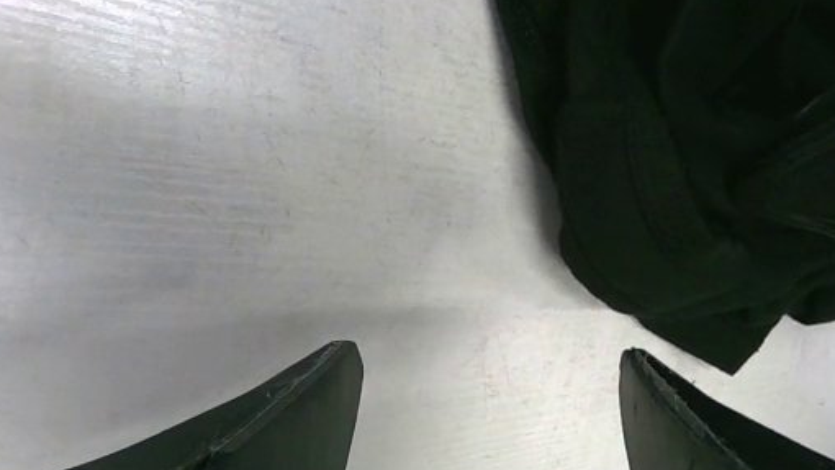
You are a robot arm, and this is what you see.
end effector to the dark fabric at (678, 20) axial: 0.10 metres
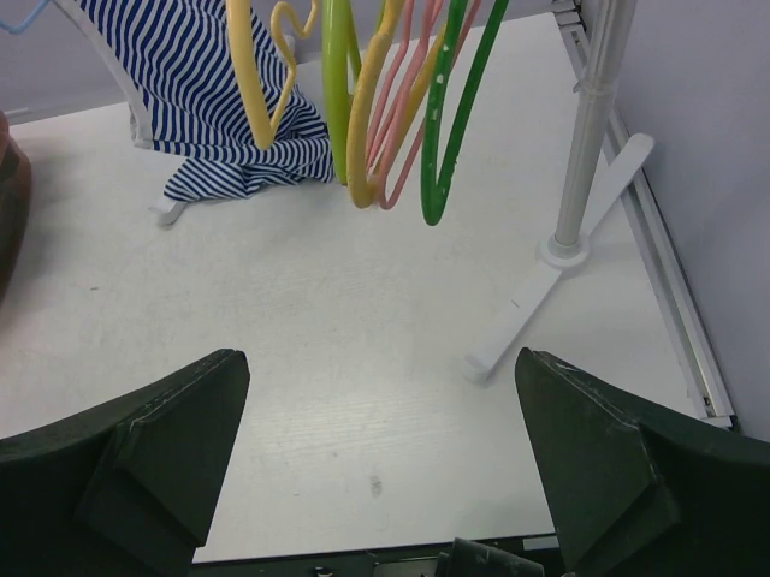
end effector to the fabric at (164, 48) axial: 0.38 metres
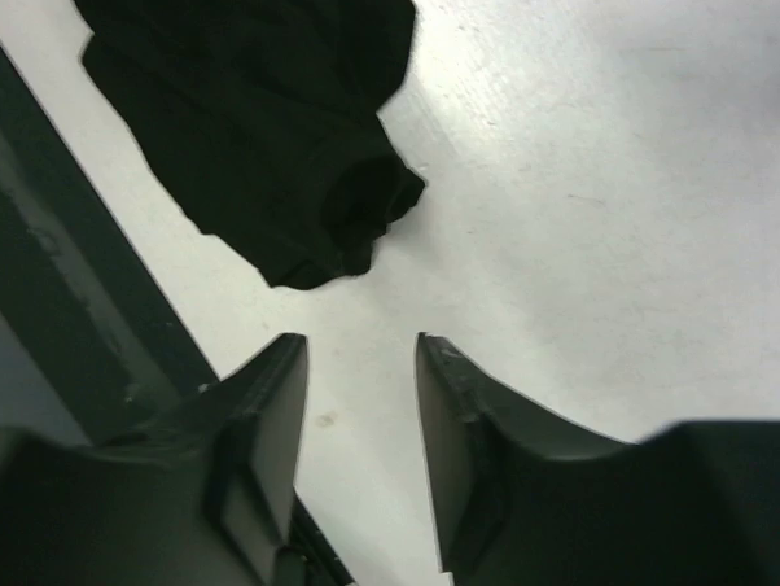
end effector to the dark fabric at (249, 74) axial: 0.19 metres
